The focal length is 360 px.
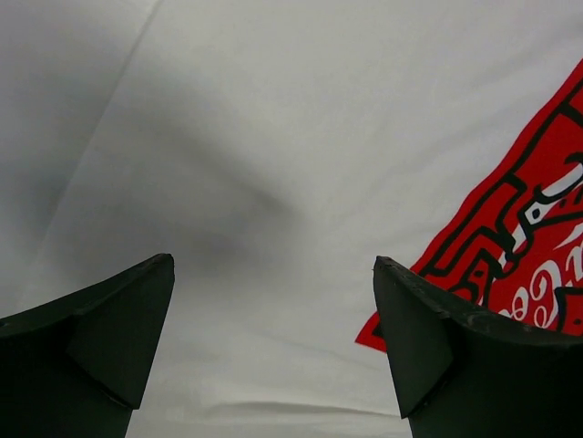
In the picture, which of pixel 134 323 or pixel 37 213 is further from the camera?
pixel 37 213

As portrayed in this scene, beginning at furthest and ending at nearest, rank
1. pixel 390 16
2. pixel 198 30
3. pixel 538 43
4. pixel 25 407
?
pixel 538 43 → pixel 390 16 → pixel 198 30 → pixel 25 407

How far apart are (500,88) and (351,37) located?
0.109 m

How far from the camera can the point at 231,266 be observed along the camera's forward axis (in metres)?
0.232

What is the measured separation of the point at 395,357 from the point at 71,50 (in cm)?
18.8

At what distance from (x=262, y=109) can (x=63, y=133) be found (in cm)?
10.1

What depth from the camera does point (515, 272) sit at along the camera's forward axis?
0.305 metres

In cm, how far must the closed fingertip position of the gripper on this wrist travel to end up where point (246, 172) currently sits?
7.6

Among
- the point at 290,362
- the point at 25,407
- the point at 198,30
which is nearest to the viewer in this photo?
the point at 25,407

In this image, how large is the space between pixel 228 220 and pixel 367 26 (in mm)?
134

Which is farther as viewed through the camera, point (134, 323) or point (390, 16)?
point (390, 16)

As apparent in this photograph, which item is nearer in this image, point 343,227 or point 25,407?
point 25,407

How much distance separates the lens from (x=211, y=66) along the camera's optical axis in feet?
0.592

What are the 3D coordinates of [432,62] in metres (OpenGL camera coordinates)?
(0.088, 0.095, -0.211)

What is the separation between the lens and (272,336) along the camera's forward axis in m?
0.266

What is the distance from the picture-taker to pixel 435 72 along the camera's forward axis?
0.700 ft

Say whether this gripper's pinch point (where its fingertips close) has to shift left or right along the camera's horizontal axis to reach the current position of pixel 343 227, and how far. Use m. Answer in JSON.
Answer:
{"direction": "right", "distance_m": 0.045}

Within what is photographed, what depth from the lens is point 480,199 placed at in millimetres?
261

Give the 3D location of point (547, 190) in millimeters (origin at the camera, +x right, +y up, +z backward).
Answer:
(205, 25, -276)

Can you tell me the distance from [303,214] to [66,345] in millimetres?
165

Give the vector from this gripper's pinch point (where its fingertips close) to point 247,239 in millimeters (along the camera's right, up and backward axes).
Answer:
(-18, 6, -77)

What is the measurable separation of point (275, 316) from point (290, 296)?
1.9cm

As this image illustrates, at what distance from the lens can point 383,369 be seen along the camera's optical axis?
0.317 metres

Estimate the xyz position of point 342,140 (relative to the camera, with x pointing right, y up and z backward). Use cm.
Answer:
(3.5, 4.9, -21.6)

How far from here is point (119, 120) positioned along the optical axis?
0.590ft

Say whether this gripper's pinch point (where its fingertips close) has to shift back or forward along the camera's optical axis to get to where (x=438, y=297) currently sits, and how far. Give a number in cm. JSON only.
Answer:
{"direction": "back", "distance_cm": 5.3}

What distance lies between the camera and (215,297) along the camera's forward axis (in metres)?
0.238
